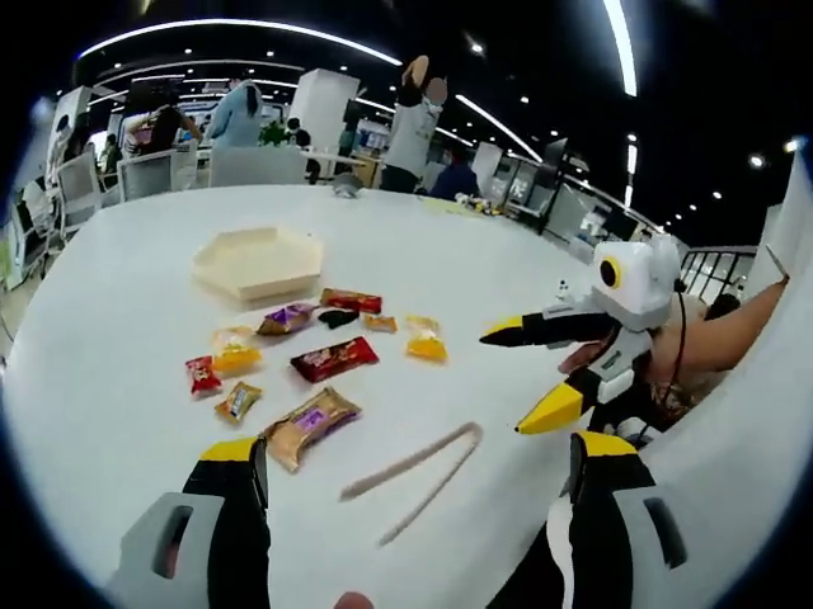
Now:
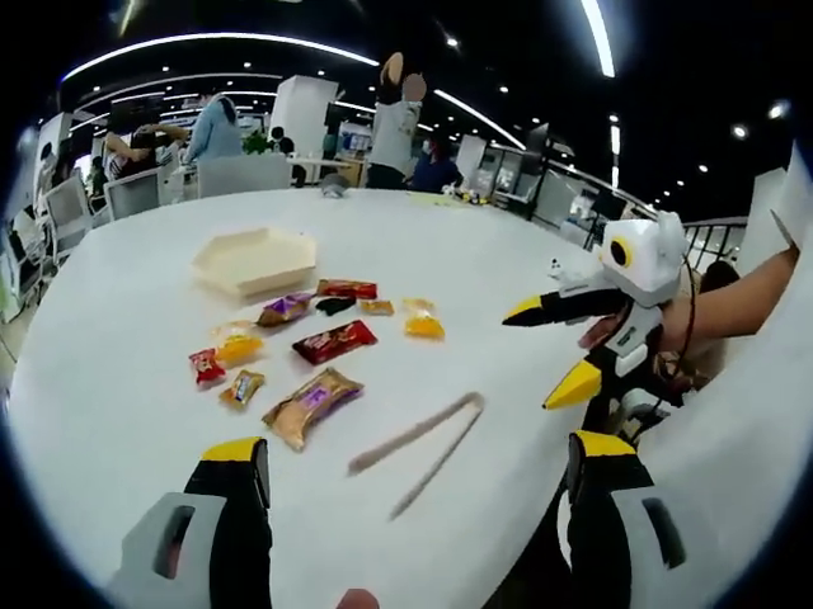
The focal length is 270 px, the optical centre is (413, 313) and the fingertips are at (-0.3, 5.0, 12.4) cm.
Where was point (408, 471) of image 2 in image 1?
[399, 502]
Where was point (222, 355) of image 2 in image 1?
[219, 365]
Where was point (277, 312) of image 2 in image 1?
[278, 323]
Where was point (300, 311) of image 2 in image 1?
[301, 322]
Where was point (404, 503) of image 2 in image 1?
[394, 531]
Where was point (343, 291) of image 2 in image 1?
[347, 303]
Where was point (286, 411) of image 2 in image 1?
[281, 432]
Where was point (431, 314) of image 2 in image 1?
[435, 334]
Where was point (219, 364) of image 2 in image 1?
[215, 374]
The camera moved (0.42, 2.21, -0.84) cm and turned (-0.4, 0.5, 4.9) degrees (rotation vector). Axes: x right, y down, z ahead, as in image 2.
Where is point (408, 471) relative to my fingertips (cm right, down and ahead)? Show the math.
Match in image 1: (399, 502)
Lens distortion: too large to triangulate
Estimated depth ≈ 17.9 cm
Right of the camera ≈ -0.4 cm
Down from the camera ≈ 11.9 cm
From the fingertips = (right, down, depth) - fingertips = (-0.4, 11.9, 17.9) - (-0.3, 5.0, 12.4) = (-0.1, 6.9, 5.5) cm
Between the fingers? no
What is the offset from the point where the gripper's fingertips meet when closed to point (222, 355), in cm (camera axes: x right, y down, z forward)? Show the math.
Match in image 1: (219, 365)
Lens distortion: too large to triangulate
Estimated depth ≈ 20.4 cm
Right of the camera ≈ -17.8 cm
Down from the camera ≈ 4.0 cm
From the fingertips = (right, down, depth) - fingertips = (-17.8, 4.0, 20.4) - (-0.3, 5.0, 12.4) = (-17.5, -1.0, 8.0) cm
Between the fingers? no
